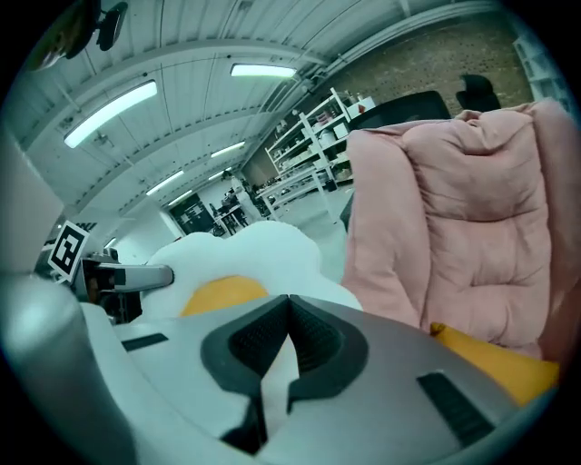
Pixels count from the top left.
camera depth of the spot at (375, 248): 201 mm
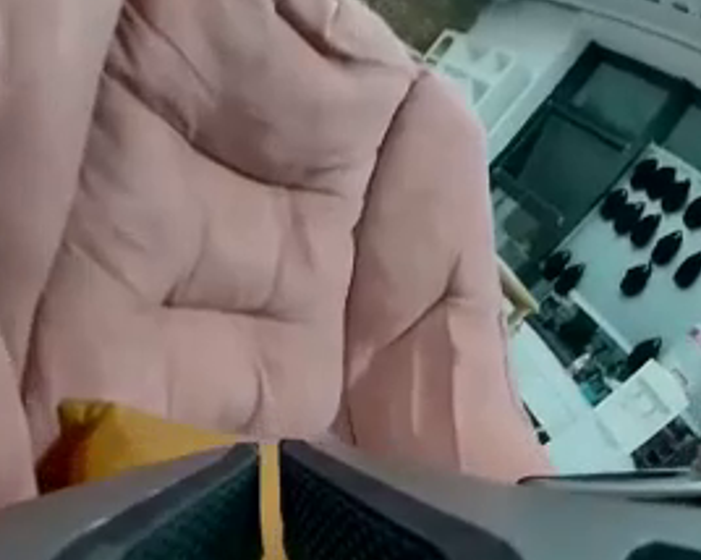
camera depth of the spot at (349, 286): 480 mm
